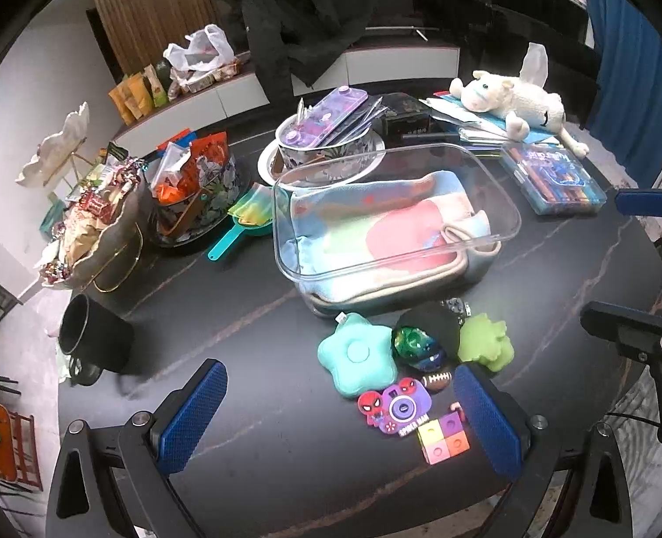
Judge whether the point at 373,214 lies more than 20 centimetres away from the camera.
yep
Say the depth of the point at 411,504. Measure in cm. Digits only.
17.2
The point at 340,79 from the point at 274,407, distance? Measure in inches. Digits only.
54.3
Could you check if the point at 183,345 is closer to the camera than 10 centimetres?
nope
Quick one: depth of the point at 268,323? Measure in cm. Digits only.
29.2
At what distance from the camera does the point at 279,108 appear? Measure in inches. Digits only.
44.8
